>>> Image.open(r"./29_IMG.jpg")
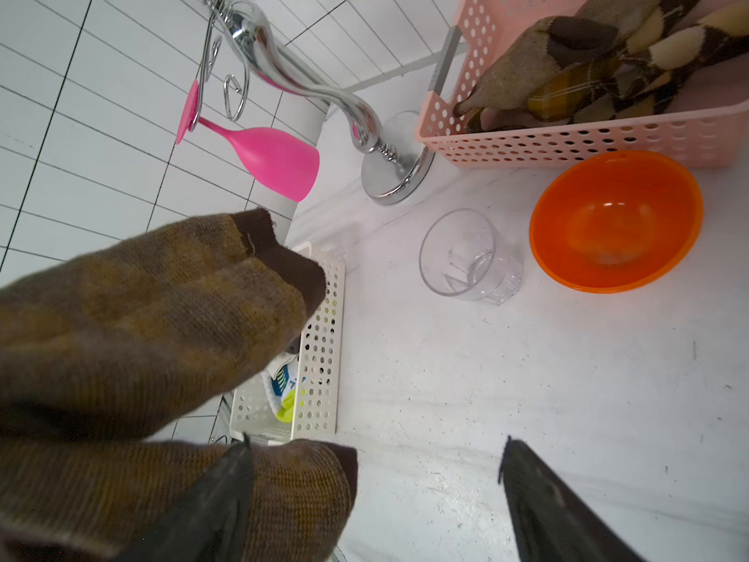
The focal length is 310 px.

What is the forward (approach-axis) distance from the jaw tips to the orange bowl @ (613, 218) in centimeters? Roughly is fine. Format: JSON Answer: {"result_cm": 21}
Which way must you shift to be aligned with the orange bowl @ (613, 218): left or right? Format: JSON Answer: {"result": "right"}
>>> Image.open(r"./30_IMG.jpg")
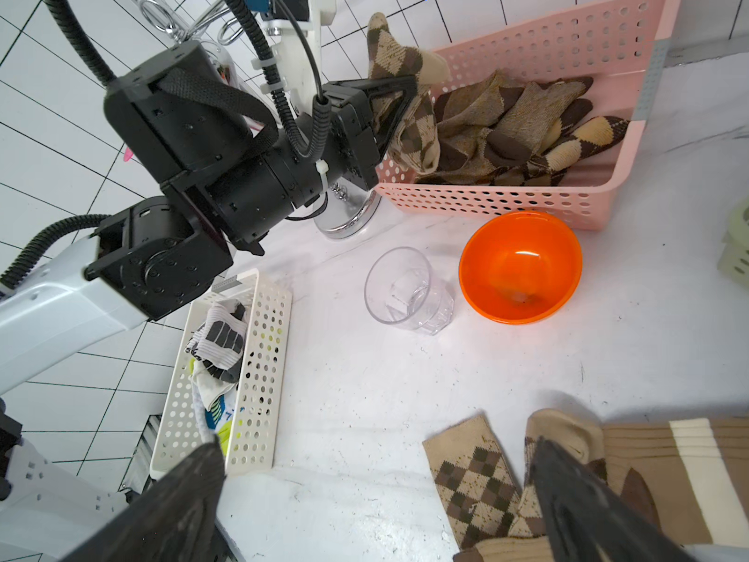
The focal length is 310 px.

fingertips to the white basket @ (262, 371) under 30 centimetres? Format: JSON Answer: {"result": false}
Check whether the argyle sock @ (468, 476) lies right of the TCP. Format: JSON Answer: {"result": true}
